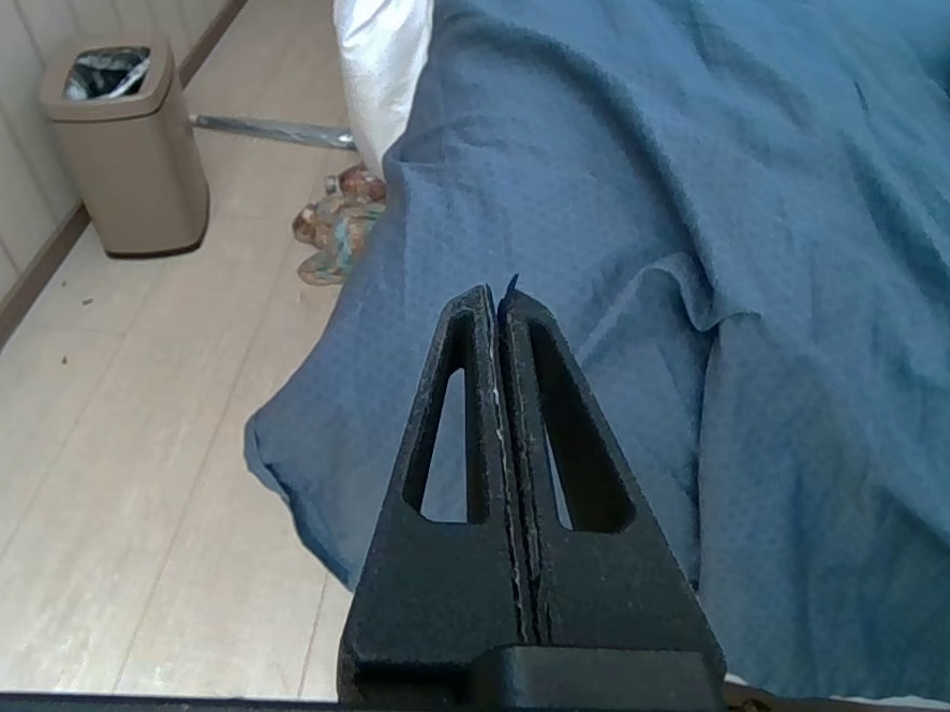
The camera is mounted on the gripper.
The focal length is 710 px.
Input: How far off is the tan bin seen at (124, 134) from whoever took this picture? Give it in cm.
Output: 98.6 cm
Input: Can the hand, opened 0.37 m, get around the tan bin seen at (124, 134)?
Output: Yes
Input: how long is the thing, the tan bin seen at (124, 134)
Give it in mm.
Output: 335 mm
